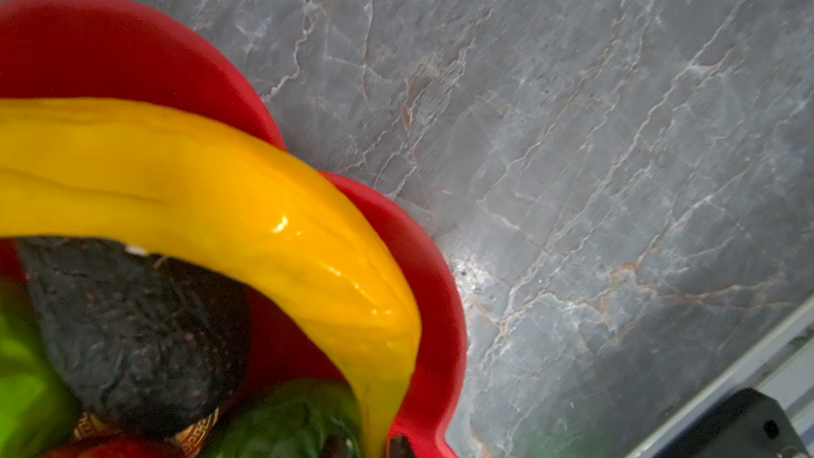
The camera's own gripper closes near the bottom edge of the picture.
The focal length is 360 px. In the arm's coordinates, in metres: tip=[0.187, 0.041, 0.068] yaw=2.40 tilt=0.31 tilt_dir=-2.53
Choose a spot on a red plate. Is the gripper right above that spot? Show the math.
Red plate: pixel (92, 50)
Where the gripper would land: (364, 451)
Error right in the picture ≈ -0.068 m
Error up in the picture ≈ 0.096 m
Picture right, in the arm's axes = (cos(yaw), sin(yaw)) = (cos(2.40), sin(2.40)) = (-0.737, 0.675)
Picture up, in the arm's axes = (-sin(yaw), cos(yaw)) = (-0.675, -0.737)
Move = error right * picture right + error up * picture up = -0.068 * (-0.737, 0.675) + 0.096 * (-0.675, -0.737) = (-0.015, -0.117) m
Goal = tip + move = (0.187, 0.041) + (-0.015, -0.117) = (0.172, -0.076) m
Length of the move = sqrt((-0.015)^2 + (-0.117)^2) = 0.118 m
Lined up (within 0.02 m)? 0.118 >= 0.02, so no
